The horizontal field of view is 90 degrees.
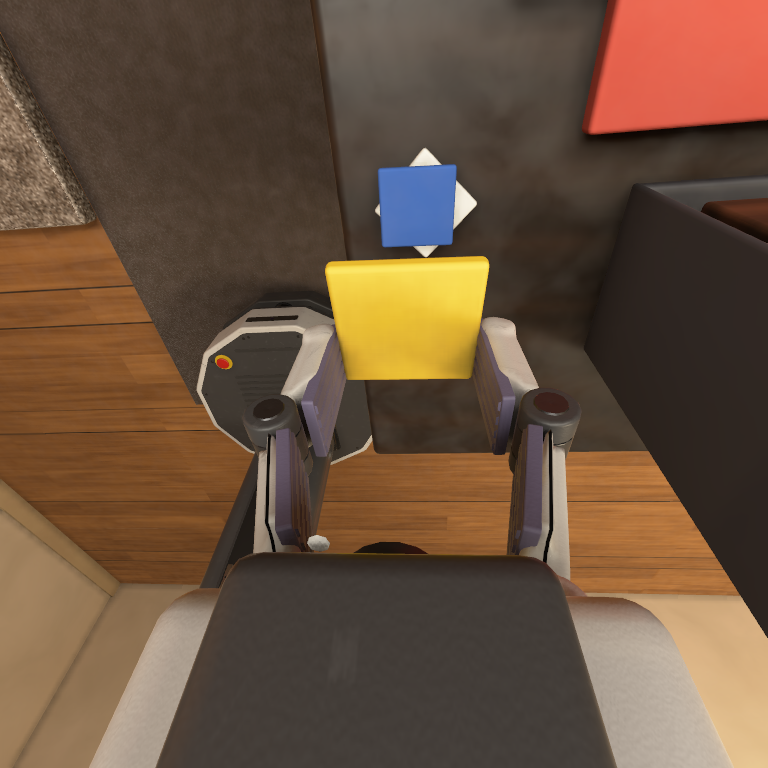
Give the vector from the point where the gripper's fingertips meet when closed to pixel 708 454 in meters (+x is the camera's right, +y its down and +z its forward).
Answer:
(0.152, 0.040, 0.051)

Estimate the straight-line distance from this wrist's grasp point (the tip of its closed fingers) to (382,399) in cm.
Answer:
24.1

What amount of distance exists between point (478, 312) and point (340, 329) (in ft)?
0.15

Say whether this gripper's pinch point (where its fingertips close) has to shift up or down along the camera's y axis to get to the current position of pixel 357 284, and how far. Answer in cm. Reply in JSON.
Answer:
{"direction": "up", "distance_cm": 2.5}

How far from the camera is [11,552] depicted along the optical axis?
1969 mm

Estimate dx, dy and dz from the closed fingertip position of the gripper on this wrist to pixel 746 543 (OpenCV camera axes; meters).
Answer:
(0.151, 0.076, 0.031)

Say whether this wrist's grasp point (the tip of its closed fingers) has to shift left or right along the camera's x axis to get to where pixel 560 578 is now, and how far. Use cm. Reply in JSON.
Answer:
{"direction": "right", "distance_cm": 2.2}

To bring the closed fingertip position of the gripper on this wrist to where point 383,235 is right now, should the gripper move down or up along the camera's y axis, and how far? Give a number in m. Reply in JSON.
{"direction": "up", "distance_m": 0.098}

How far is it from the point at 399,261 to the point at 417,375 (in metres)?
0.05

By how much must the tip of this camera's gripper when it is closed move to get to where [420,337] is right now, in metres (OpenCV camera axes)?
(0.004, -0.011, -0.004)

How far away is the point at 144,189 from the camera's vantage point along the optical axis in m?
1.00

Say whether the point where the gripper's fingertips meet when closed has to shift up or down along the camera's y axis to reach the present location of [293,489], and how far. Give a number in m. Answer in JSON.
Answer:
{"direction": "down", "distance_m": 0.030}

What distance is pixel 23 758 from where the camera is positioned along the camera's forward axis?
6.458ft

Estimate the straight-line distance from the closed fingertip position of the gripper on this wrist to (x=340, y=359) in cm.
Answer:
2.5

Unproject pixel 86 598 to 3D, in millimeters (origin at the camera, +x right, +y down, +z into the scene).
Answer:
(-1883, 1358, 2398)

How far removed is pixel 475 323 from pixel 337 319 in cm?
4.6

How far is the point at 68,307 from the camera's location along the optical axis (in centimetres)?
125.4

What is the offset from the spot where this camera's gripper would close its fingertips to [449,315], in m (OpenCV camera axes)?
(0.013, -0.017, -0.011)

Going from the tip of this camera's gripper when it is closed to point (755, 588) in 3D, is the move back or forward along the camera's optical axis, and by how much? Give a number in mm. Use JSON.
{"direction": "forward", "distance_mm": 27}

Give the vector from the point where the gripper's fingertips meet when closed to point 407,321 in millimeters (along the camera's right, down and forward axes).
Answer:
(-1, -16, -8)
